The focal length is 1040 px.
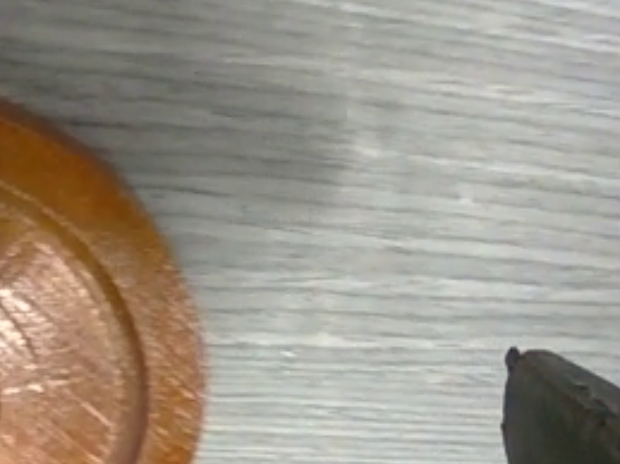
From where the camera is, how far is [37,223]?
15.7cm

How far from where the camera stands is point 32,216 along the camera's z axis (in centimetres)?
15.7

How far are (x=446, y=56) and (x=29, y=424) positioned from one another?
9.4 cm

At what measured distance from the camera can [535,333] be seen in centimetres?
20.7

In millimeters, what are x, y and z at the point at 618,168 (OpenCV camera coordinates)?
(56, -12, 197)

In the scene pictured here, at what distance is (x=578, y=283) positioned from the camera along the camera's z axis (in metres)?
0.205

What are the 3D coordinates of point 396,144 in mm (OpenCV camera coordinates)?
(14, -15, 181)

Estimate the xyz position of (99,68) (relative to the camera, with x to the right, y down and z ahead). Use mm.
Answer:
(-33, -26, 160)

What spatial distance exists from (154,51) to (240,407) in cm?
7.0

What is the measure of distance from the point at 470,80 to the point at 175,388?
0.239ft

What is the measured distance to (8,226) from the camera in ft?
0.511

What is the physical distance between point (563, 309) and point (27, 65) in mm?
113

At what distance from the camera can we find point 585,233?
20.1 cm

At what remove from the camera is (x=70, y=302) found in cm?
16.4

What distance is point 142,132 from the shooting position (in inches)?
6.55

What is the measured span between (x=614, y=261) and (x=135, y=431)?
3.83 inches

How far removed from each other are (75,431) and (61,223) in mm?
38

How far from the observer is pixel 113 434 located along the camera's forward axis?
17.5cm
